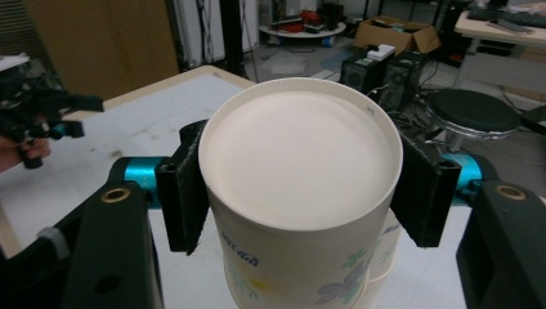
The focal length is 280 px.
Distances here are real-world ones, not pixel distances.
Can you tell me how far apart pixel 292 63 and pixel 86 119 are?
2.114 m

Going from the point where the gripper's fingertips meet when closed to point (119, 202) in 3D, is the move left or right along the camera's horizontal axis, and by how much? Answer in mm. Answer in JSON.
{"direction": "left", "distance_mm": 45}

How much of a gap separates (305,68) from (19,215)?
2250 mm

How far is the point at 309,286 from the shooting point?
0.083m

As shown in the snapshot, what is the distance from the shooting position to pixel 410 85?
171.8cm

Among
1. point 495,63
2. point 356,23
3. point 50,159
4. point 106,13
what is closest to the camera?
point 50,159

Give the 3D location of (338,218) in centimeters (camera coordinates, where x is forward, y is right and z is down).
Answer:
(7.0, 1.6, 1.6)

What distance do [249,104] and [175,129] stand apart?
1.674 ft

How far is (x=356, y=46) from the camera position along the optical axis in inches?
105.35

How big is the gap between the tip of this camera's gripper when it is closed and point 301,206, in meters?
0.041

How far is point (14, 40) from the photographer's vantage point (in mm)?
1473

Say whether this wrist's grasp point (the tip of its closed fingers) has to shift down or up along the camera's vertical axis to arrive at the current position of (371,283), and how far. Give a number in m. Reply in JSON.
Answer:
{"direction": "down", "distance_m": 0.099}

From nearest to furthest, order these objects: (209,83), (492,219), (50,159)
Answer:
(492,219) → (50,159) → (209,83)

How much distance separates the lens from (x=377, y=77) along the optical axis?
5.628 feet

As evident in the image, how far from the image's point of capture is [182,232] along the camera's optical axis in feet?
0.264

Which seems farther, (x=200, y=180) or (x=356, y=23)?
(x=356, y=23)

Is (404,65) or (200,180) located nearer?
(200,180)

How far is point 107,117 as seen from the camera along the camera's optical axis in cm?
60.4

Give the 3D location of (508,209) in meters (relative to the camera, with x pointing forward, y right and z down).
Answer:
(0.061, 0.052, 0.012)

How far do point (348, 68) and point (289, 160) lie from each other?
5.583 feet

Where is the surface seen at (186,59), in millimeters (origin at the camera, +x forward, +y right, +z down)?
(2150, -668, -725)

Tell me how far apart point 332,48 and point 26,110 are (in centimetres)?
280.3

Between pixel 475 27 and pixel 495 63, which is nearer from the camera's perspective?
pixel 475 27

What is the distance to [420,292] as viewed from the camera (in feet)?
1.027

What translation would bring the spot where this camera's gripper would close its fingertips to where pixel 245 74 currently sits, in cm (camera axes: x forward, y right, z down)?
(156.5, -17.4, -48.6)

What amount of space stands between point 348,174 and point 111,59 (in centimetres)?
205.7

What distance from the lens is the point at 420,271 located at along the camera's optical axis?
13.08 inches
